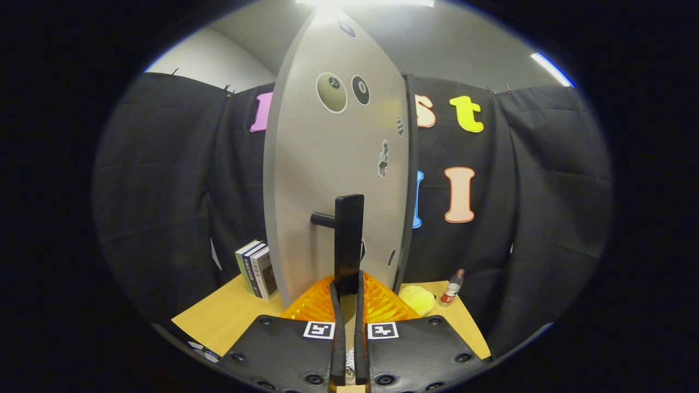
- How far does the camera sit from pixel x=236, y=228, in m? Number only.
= 0.688
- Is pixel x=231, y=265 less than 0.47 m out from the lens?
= No.
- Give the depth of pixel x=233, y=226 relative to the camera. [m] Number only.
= 0.688
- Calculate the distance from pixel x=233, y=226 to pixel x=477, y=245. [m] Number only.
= 1.076
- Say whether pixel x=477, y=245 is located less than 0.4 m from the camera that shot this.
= No.
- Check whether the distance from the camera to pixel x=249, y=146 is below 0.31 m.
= No.
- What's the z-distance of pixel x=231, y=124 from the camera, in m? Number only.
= 0.610
